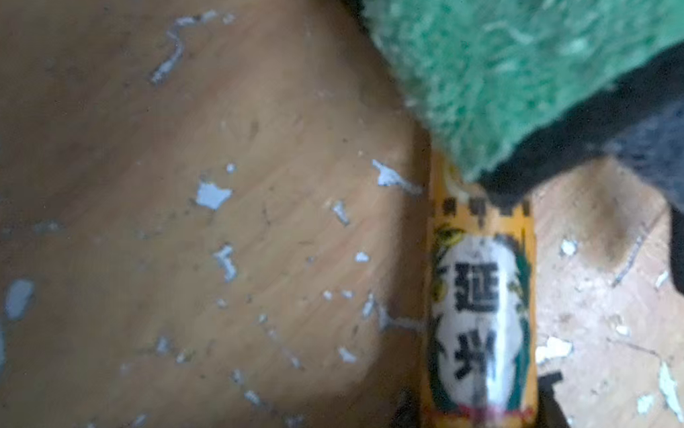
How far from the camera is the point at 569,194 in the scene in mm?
98

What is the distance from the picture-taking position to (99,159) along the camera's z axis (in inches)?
4.11

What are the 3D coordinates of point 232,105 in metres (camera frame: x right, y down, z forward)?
(-0.021, -0.022, 0.102)

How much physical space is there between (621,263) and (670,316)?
18mm

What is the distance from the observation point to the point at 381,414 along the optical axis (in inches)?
4.00

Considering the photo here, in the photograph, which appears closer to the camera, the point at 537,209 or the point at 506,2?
the point at 506,2

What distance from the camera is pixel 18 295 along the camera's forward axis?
0.348ft

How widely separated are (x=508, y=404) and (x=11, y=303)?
0.093 meters

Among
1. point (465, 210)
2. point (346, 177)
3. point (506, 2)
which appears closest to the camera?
point (506, 2)

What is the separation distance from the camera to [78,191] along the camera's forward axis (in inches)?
4.13

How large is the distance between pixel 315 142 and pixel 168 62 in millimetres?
32

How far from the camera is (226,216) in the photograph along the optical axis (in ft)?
0.338

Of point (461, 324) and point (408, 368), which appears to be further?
point (408, 368)

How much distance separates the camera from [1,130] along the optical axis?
0.105m

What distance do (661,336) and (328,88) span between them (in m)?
0.096

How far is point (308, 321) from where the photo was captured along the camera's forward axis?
0.102 metres

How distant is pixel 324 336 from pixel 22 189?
63 millimetres

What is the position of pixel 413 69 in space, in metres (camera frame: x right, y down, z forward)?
(0.011, -0.021, 0.069)

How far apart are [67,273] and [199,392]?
1.29 inches

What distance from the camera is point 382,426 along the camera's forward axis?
102 millimetres

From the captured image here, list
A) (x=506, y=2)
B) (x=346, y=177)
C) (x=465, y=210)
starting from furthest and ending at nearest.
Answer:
1. (x=346, y=177)
2. (x=465, y=210)
3. (x=506, y=2)

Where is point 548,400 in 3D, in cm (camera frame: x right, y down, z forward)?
(3.8, 3.2, 8.0)
